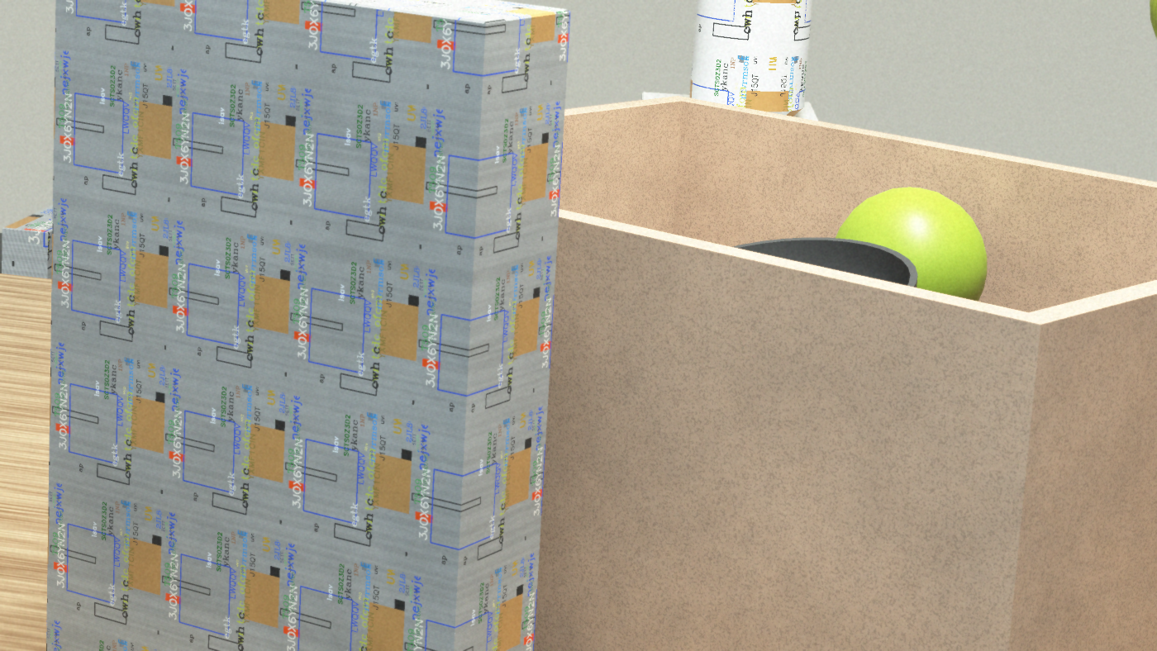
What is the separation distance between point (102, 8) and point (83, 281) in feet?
0.354

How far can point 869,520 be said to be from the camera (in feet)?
3.337

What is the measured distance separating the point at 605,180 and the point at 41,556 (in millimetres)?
332

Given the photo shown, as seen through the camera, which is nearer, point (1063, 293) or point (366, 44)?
point (366, 44)

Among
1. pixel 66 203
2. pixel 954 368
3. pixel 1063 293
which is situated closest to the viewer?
pixel 954 368

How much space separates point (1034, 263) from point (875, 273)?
157mm

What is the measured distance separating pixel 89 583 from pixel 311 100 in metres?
0.232

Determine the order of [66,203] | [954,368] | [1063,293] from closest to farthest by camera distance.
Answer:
[954,368] < [66,203] < [1063,293]

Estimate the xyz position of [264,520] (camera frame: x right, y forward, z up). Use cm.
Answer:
(-12.0, 105.2, -7.4)

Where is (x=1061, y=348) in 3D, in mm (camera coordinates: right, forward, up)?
(170, 972, -8)

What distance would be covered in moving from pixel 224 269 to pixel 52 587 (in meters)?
0.167

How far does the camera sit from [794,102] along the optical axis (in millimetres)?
1706

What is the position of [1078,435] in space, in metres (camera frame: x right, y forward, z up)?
(0.180, 0.994, -0.040)

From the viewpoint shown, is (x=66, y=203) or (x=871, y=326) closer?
(x=871, y=326)

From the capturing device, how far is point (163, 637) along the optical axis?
3.575 ft

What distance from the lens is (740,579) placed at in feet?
3.482

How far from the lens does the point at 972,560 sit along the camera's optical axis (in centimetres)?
99.0

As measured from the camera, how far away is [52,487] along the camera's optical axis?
110.7 cm

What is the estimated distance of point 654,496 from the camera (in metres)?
1.084

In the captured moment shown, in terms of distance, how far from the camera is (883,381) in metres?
1.004

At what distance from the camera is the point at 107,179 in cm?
106.5

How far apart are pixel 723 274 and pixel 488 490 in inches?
4.81
